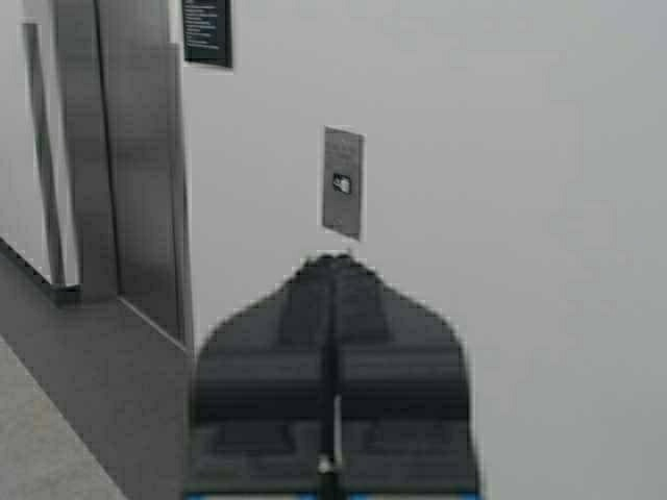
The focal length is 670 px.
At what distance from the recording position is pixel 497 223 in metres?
0.94

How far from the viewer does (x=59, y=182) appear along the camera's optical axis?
8.304 ft

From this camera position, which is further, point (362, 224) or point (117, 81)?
point (117, 81)

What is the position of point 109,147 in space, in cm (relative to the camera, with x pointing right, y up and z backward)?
(-94.3, 32.4, -254.6)

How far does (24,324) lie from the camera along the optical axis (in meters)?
2.49

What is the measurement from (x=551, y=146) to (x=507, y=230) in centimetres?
13.6

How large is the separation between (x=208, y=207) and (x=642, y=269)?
1037 mm

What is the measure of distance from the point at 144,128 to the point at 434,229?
155.5 cm

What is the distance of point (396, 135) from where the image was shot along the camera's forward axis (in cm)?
106.7

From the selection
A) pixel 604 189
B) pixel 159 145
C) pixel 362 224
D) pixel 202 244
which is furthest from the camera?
pixel 159 145

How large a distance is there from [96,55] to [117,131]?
0.942 feet

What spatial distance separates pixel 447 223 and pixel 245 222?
22.85 inches

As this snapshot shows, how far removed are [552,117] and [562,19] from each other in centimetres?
11.8

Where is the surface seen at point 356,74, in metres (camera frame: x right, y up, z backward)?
(-0.006, 0.262, -1.116)

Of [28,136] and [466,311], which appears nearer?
[466,311]

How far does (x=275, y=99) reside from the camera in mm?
1301

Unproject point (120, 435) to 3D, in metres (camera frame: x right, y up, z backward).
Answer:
(-0.665, -0.563, -1.872)

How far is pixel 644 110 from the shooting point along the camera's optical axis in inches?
29.91

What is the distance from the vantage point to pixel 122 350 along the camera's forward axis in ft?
7.65

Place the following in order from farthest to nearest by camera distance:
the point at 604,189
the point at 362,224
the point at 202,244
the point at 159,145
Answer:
the point at 159,145 > the point at 202,244 > the point at 362,224 > the point at 604,189

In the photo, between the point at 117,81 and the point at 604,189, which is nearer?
the point at 604,189

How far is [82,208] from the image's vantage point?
256.9 centimetres

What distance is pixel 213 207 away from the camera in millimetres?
1553
